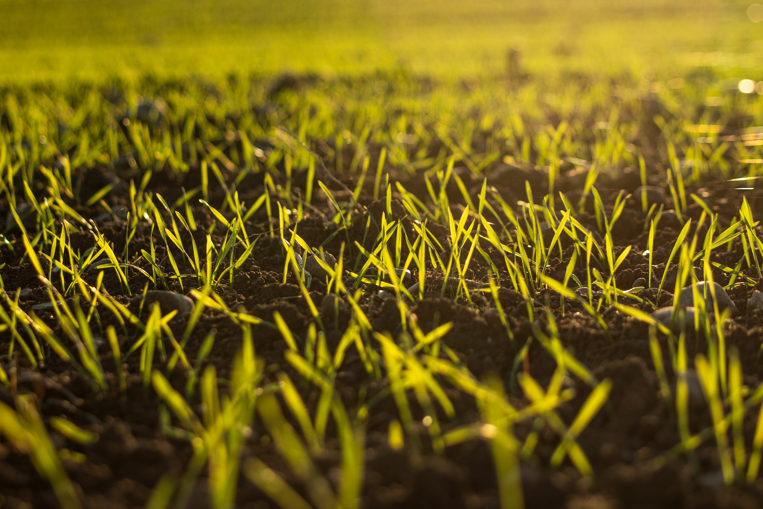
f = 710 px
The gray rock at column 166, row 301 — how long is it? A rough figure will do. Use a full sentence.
At full length, the gray rock at column 166, row 301 measures close to 5cm.
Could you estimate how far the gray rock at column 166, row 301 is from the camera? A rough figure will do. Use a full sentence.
The gray rock at column 166, row 301 is at a depth of 53cm.
